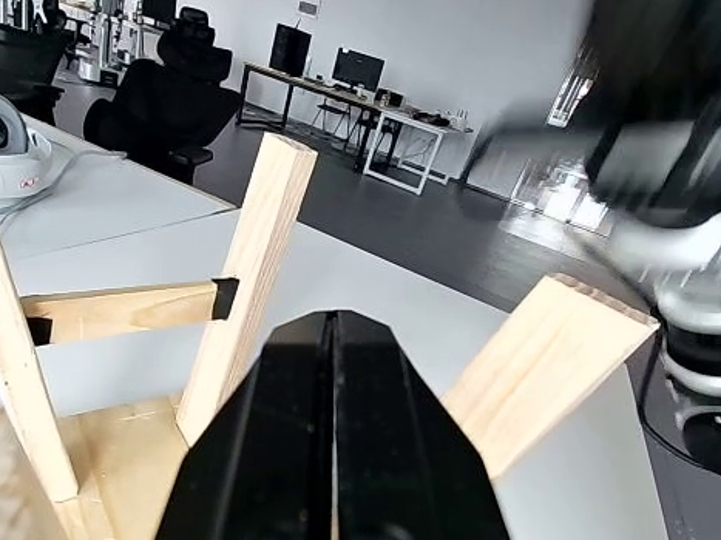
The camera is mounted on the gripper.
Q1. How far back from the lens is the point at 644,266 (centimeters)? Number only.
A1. 26.0

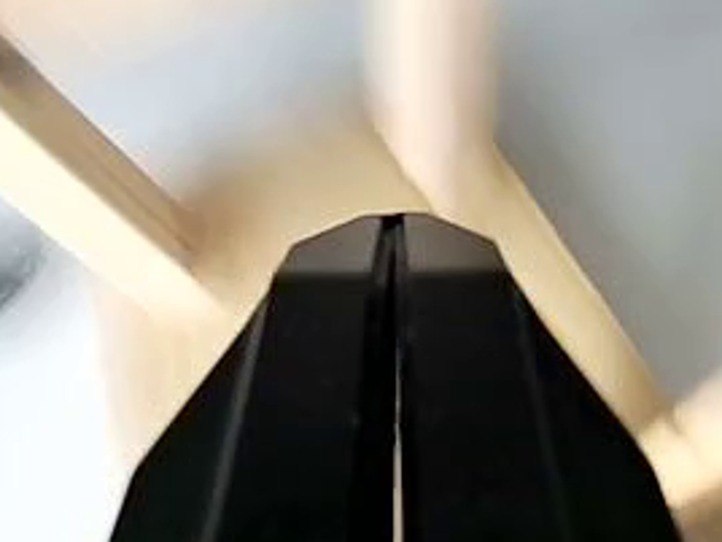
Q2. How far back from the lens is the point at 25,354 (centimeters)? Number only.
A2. 31.4

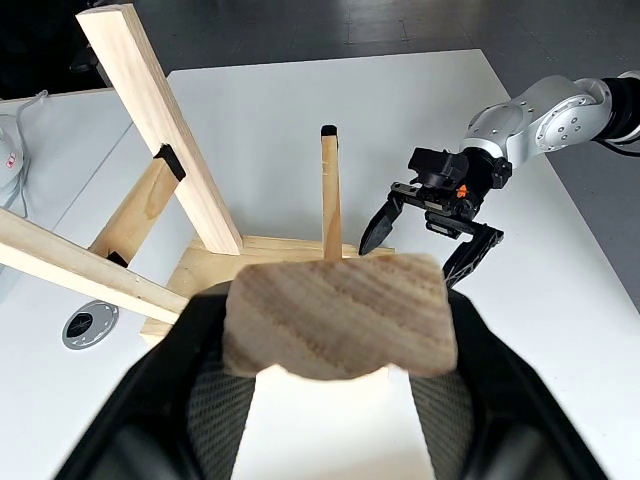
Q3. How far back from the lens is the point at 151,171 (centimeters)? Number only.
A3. 23.6

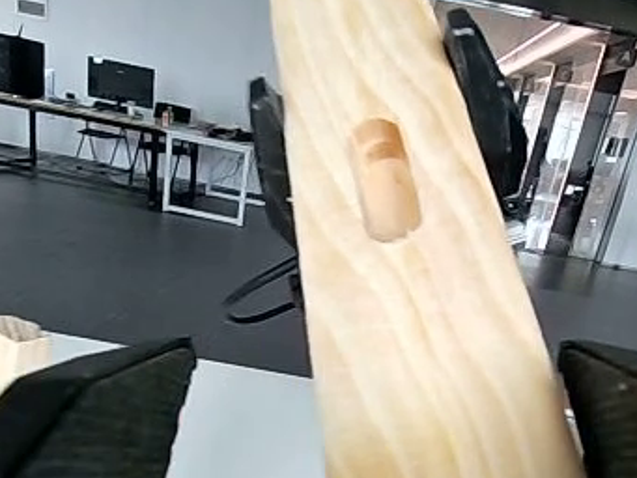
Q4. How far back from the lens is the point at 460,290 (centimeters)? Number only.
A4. 9.5

